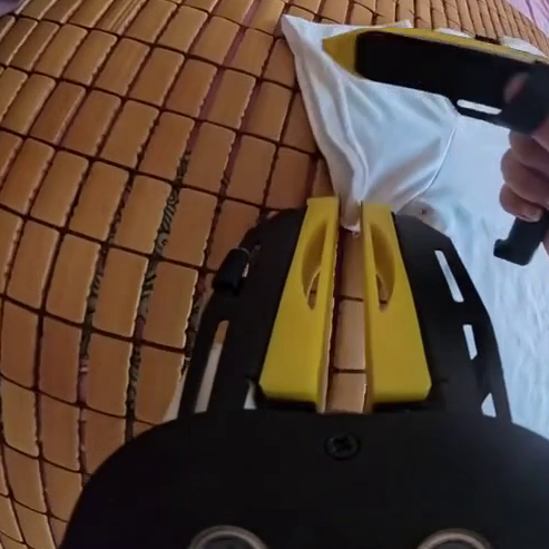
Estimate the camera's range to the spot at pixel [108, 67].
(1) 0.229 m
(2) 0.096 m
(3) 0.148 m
3
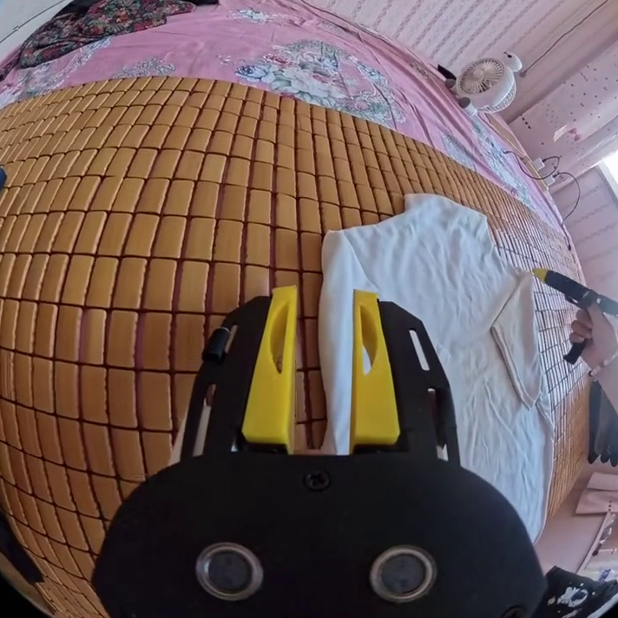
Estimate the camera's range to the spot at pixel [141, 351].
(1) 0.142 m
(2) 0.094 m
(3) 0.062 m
1
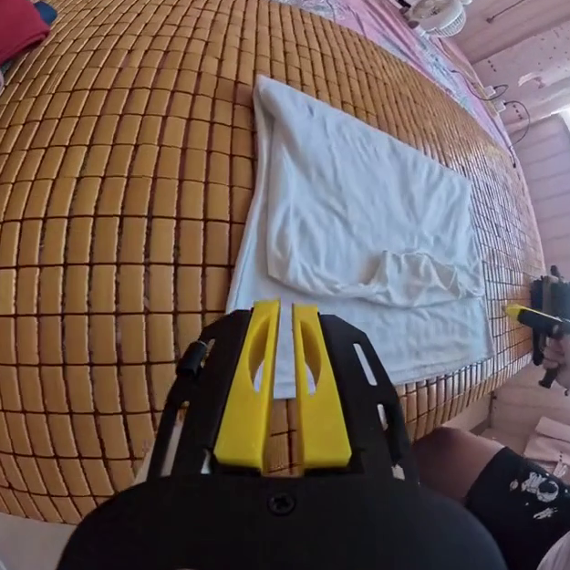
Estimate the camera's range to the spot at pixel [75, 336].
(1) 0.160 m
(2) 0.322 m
1
